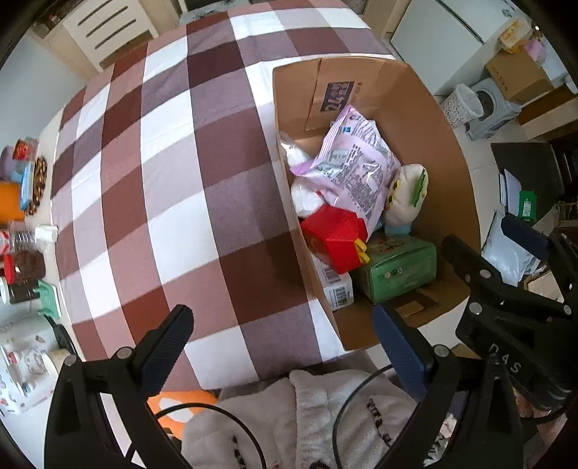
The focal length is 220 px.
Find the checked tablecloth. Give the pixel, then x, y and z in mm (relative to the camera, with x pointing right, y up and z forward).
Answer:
(173, 173), at (-153, 89, 267)

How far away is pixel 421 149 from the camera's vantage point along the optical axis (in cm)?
17.5

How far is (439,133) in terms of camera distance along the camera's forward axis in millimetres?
143

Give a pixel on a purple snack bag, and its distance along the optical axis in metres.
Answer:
[354,166], 0.174 metres

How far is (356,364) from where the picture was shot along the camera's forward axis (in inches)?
10.99

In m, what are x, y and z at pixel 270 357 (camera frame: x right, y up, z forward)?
(-0.021, -0.164, 0.277)

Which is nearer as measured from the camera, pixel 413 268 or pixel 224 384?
pixel 413 268

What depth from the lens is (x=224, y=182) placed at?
271mm

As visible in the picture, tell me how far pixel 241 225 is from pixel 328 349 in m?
0.21

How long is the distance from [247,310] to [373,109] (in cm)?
29.4

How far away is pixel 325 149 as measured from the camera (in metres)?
0.20

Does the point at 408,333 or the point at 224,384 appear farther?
the point at 224,384

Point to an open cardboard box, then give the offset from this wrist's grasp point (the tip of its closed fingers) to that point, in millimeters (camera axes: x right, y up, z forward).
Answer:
[440, 152], offset (136, 111, 20)

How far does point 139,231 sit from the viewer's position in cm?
26.8

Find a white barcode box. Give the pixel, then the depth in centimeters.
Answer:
(335, 288), 18.7 centimeters

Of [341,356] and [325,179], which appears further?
[341,356]

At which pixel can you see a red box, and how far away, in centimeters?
(333, 235), 16.9 centimeters

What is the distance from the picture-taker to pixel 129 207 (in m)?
0.27

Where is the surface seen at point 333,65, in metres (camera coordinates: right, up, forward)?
(0.039, 0.140, 0.136)

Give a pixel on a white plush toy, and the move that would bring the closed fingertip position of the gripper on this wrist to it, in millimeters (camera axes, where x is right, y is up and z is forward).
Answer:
[406, 191], offset (108, 78, 46)

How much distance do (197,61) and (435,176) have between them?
0.38 m

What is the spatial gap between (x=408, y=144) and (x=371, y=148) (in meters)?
0.06

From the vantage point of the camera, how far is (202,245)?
272 mm
